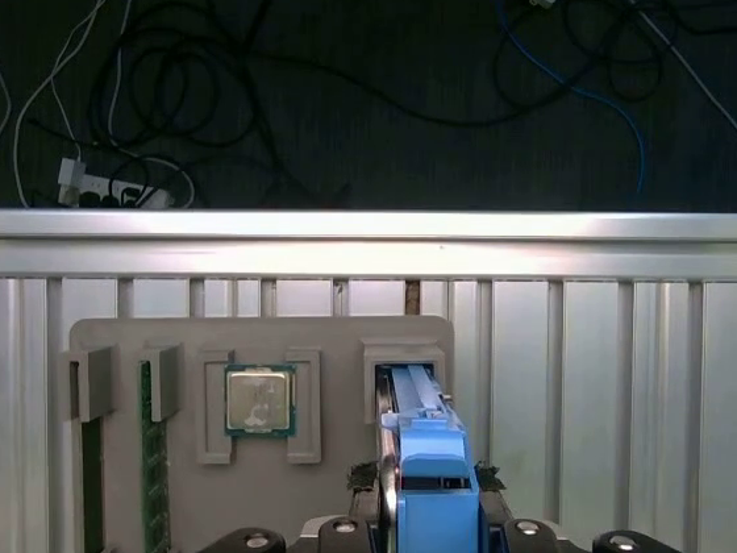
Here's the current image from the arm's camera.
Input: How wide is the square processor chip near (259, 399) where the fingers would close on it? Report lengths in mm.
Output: Around 35 millimeters.
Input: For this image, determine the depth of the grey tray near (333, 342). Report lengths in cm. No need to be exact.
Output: Around 28 centimeters.
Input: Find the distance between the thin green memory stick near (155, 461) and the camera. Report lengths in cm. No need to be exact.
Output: Around 26 centimeters.
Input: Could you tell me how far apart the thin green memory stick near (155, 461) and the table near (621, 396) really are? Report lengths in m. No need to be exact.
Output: Around 0.25 meters.
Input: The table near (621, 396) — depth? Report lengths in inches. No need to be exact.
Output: Around 11 inches.
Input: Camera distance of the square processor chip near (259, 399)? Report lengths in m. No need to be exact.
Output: Around 0.27 meters.
